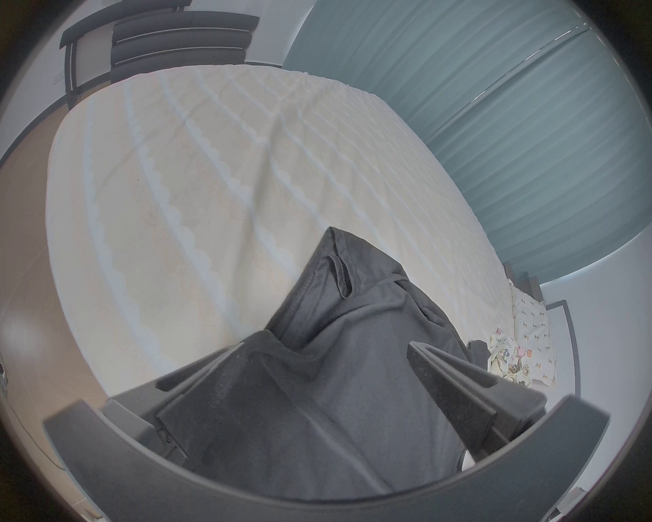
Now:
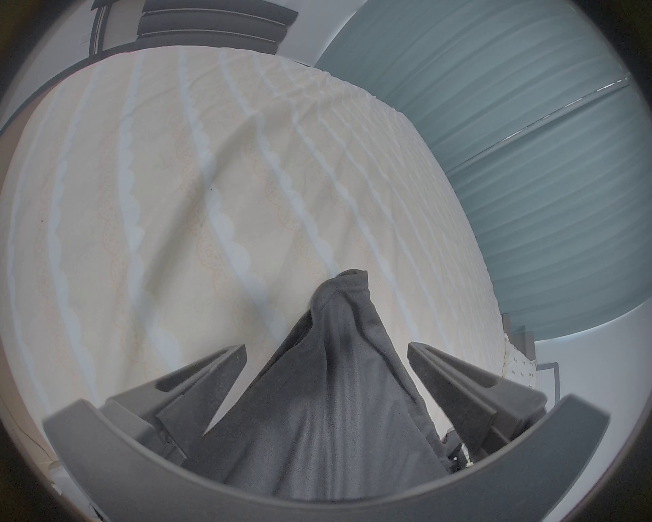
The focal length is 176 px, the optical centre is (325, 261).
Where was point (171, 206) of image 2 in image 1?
[252, 166]
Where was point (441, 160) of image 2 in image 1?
[419, 130]
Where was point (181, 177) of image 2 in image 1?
[249, 153]
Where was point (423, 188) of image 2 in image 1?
[404, 153]
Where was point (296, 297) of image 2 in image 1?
[334, 212]
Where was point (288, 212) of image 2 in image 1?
[317, 169]
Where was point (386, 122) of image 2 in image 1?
[362, 105]
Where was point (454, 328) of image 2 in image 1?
[451, 253]
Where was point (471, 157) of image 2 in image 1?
[446, 121]
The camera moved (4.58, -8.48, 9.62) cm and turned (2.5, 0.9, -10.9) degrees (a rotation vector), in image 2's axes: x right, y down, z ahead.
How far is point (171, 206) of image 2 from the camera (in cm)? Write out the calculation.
Match in image 1: (252, 166)
Lens distortion: too large to triangulate
Estimated depth: about 10.6 cm
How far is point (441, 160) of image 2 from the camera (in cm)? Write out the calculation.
Match in image 1: (419, 130)
Lens distortion: too large to triangulate
Estimated depth: about 100.6 cm
